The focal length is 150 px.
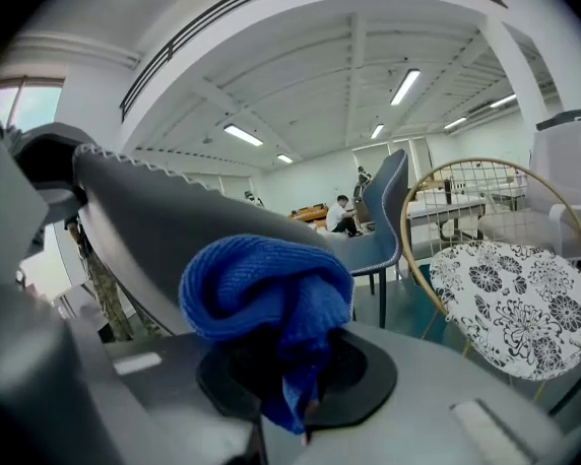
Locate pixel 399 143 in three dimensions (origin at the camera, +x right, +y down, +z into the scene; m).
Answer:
(3.644, -3.079, 4.054)

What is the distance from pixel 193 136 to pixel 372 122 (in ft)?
15.17

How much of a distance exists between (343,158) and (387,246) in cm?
487.3

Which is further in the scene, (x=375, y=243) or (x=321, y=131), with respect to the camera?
(x=321, y=131)

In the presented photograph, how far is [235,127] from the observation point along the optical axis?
2.24 m

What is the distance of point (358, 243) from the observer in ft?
2.48

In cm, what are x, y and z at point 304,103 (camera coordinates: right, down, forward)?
(22.0, -251.7, 246.4)

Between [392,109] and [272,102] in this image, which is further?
[392,109]

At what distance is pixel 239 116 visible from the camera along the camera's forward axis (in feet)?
7.84

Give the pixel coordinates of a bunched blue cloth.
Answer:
[263, 283]

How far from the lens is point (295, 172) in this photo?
4.93 metres

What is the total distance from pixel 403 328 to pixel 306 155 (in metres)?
5.17

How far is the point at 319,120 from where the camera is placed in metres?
3.28

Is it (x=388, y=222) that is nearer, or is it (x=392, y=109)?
(x=388, y=222)

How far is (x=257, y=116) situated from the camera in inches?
102.18

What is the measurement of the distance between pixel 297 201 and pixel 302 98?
3084 mm

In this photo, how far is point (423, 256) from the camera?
2.850 feet

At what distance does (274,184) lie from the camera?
5.17 metres
